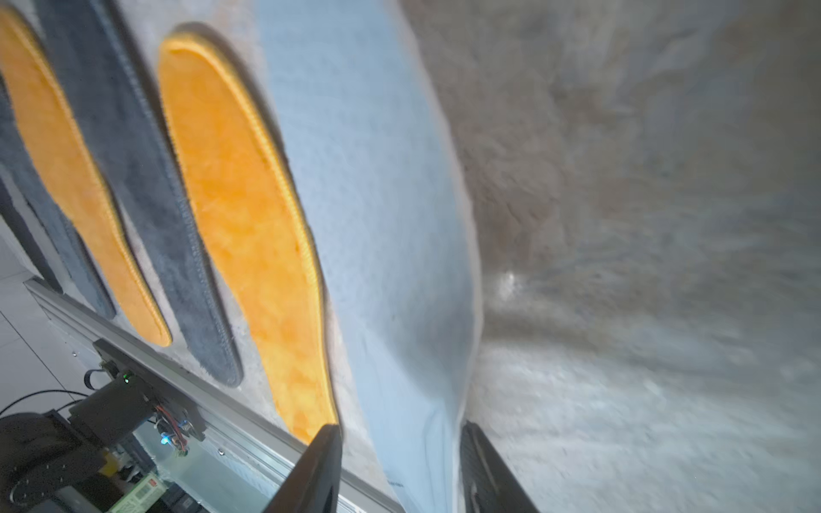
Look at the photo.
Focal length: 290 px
left or right of the gripper, the orange-yellow fuzzy insole at pixel (x=243, y=200)?
=> Left
How far must you still advance to be level with the orange-yellow fuzzy insole at pixel (x=243, y=200)? Round it.
=> Approximately 3 inches
wrist view, fingers at the orange-yellow fuzzy insole at pixel (x=243, y=200), up or down?
=> Up
